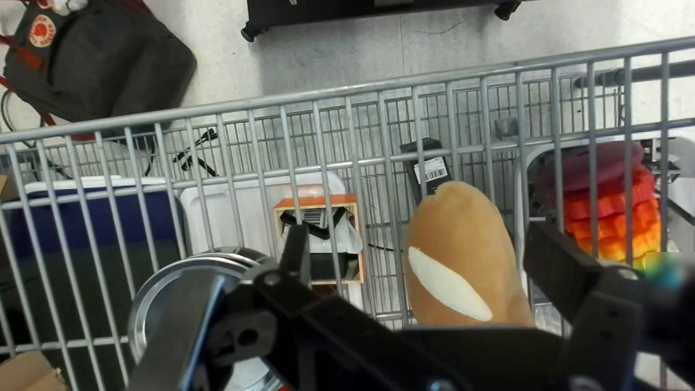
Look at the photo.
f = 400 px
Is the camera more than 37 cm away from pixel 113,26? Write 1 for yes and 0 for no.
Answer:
1
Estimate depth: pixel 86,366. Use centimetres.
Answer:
I'd say 31.0 cm.
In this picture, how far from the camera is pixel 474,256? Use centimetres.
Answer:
It's roughly 18.9 cm from the lens.
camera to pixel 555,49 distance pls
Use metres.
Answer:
Roughly 0.877 m from the viewpoint.
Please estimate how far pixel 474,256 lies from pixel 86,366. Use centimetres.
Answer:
It's about 30.8 cm.
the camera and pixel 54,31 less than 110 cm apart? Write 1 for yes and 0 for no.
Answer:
1
